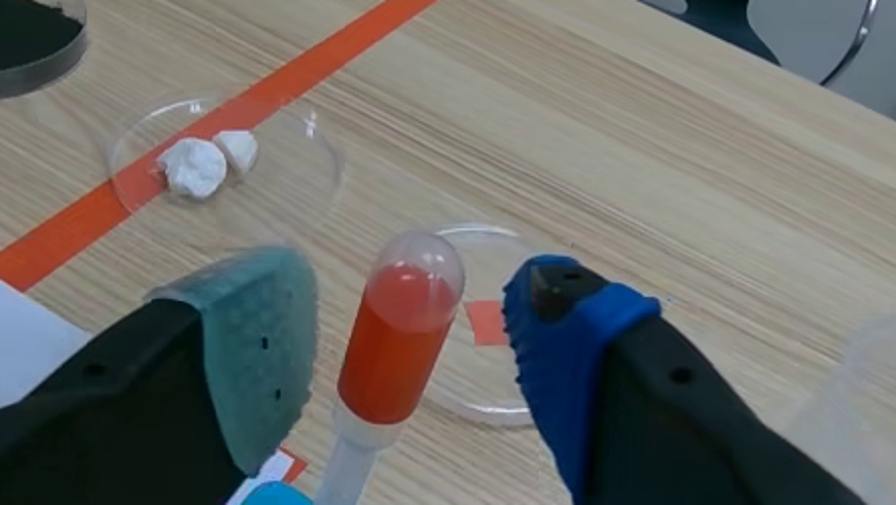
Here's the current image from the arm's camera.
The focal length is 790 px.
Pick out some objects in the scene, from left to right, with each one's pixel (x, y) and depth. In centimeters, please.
white chunk: [194, 168], 30.5 cm
white chunk: [239, 146], 31.9 cm
clear petri dish: [295, 178], 33.1 cm
clear petri dish: [473, 378], 28.3 cm

